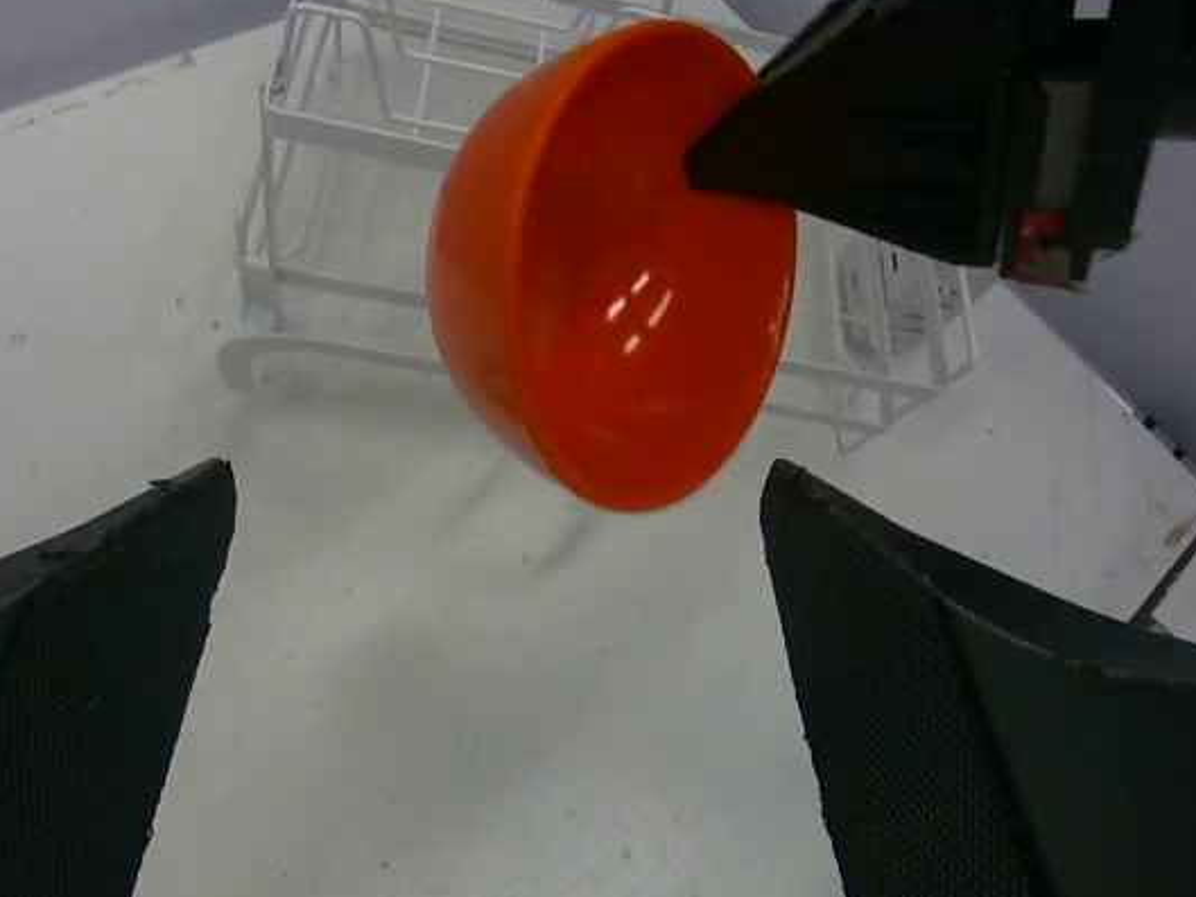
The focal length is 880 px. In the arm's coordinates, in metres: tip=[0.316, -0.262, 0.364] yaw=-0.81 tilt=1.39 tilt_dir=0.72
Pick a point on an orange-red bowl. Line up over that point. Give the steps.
Orange-red bowl: at (609, 301)
Spot straight below the gripper: (367, 782)
Gap right in the image: about 0.042 m
Gap up in the image: about 0.094 m
Image right, in the arm's axes = (cos(yaw), sin(yaw)) = (cos(-0.81), sin(-0.81)) = (0.689, -0.724)
Image up, in the arm's axes = (-sin(yaw), cos(yaw)) = (0.724, 0.689)
Move = gap right * image right + gap up * image up = 0.042 * (0.689, -0.724) + 0.094 * (0.724, 0.689) = (0.097, 0.034) m
New position = tip + move = (0.316, -0.262) + (0.097, 0.034) = (0.413, -0.228) m
Length of the move = sqrt(0.097^2 + 0.034^2) = 0.103 m
Lined up already (within 0.02 m)? 0.103 >= 0.02, so no
